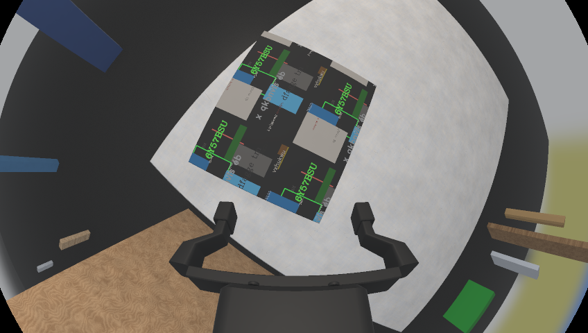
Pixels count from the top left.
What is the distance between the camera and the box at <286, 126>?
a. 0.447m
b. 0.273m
b
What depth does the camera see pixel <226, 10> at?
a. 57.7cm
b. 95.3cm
b
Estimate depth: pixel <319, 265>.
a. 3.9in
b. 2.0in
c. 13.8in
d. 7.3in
c
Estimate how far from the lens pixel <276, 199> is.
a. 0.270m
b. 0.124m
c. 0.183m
a
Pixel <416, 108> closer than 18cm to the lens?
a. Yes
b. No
b
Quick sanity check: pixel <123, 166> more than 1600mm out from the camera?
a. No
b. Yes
a
